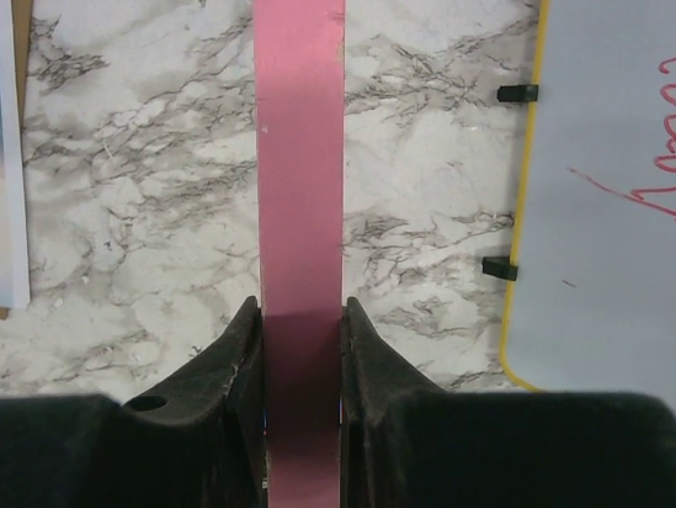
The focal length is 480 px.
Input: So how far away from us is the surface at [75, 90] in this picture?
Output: 0.437 m
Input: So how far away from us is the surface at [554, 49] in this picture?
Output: 0.373 m
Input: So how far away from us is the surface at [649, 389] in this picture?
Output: 0.342 m
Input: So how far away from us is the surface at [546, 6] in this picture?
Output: 0.375 m
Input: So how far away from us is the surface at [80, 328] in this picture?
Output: 0.500 m
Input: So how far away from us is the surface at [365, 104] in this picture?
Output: 0.425 m
